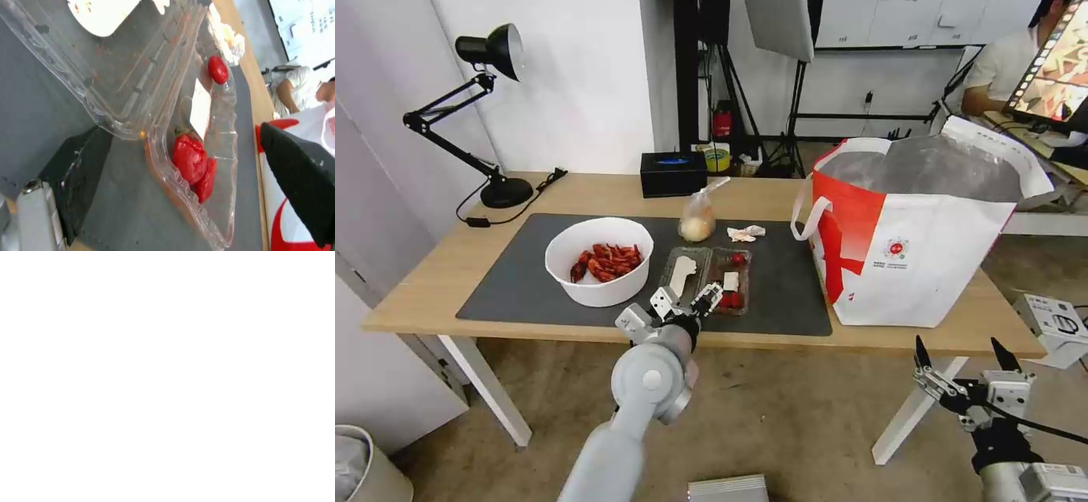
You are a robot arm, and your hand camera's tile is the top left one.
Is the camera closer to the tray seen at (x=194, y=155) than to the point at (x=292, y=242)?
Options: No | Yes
Yes
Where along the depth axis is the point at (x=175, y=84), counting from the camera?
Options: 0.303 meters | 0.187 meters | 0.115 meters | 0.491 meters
0.187 meters
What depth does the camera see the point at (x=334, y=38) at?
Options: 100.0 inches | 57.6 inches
100.0 inches
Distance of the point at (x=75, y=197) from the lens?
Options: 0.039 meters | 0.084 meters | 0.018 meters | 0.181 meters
0.084 meters
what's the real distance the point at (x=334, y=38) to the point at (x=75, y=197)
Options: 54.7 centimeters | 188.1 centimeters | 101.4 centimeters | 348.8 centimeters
348.8 centimeters
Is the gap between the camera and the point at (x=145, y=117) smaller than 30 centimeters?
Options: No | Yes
Yes
